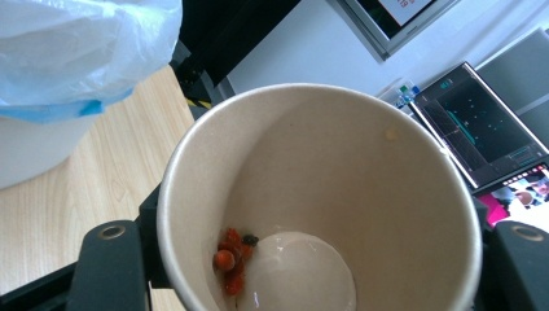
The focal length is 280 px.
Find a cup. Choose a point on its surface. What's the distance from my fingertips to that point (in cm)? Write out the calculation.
Where the fingertips would meet: pixel (296, 171), depth ~ 11.2 cm
Cup: pixel (336, 180), depth ~ 11.7 cm
Ahead = object depth - fingertip depth = 11.7 - 11.2 = 0.5 cm
Right of the fingertips ~ 1.7 cm
Down from the fingertips ~ 0.4 cm
Distance = sqrt(ahead**2 + right**2 + down**2) = sqrt(0.5**2 + 1.7**2 + 0.4**2) = 1.8 cm
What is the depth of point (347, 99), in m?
0.092
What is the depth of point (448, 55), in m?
1.345
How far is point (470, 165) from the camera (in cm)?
148.5
